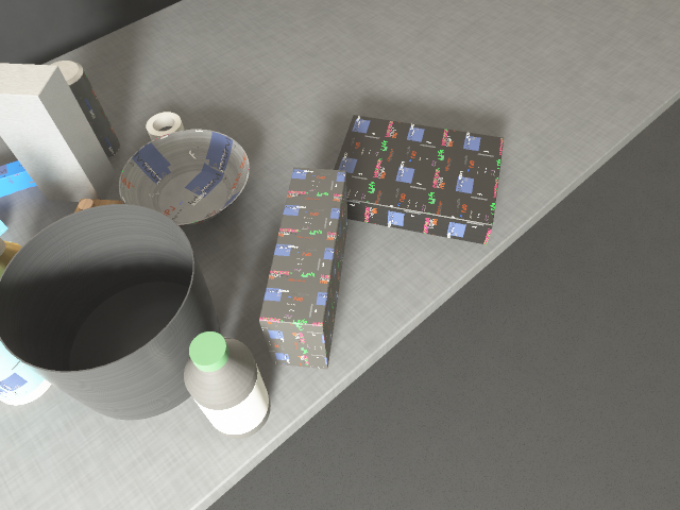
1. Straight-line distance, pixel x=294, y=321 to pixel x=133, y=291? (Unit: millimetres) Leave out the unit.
245
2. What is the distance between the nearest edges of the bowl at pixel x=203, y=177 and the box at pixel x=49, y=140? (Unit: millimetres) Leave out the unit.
38
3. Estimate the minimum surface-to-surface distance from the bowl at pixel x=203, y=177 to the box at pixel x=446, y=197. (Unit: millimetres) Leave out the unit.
98
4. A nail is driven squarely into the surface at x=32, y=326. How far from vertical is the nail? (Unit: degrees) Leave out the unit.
88
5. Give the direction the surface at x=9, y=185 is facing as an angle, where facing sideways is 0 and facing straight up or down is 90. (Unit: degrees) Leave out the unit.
0
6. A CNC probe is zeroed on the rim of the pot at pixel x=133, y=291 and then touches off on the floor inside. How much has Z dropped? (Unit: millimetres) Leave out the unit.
135
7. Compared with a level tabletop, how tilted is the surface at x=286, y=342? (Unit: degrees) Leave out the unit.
90
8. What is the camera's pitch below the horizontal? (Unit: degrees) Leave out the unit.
56
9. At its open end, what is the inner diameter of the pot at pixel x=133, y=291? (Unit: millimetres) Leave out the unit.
174
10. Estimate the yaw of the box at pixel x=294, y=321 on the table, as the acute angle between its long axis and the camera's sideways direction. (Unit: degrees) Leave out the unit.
83
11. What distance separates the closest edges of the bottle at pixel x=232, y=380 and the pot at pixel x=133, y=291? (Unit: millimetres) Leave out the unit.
14
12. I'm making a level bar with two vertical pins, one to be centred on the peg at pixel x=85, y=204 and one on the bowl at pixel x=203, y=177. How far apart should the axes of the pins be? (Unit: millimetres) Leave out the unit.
125
